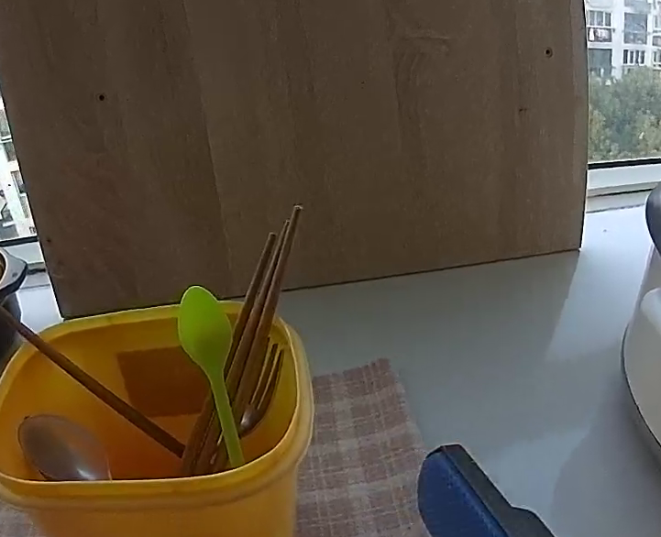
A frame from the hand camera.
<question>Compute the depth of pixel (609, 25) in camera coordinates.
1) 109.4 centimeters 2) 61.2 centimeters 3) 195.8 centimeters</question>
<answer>2</answer>
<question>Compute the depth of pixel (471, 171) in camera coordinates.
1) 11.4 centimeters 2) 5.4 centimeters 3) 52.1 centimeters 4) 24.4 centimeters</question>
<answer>3</answer>
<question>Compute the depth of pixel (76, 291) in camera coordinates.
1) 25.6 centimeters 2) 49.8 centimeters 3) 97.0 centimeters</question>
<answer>2</answer>
